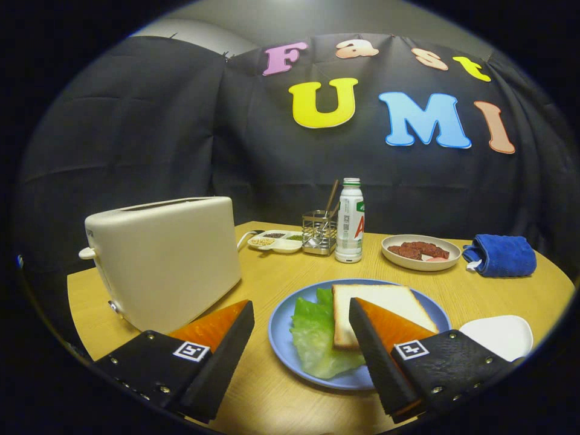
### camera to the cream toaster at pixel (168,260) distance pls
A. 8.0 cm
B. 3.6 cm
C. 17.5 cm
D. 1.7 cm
C

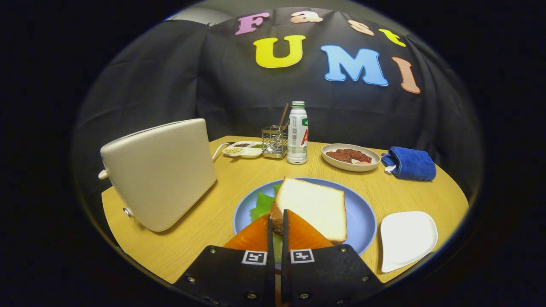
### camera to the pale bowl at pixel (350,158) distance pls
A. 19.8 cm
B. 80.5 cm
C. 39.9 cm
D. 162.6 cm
C

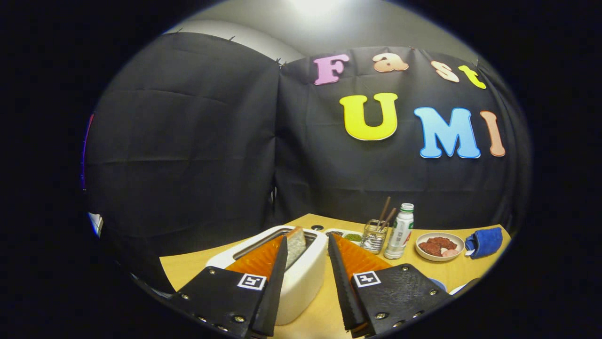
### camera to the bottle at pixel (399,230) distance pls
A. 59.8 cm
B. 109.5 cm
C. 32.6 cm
C

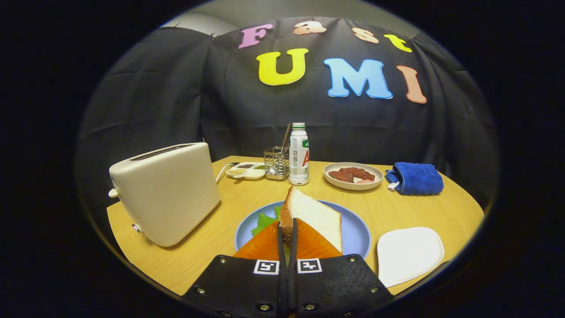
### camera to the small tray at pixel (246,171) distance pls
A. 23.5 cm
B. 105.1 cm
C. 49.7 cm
C

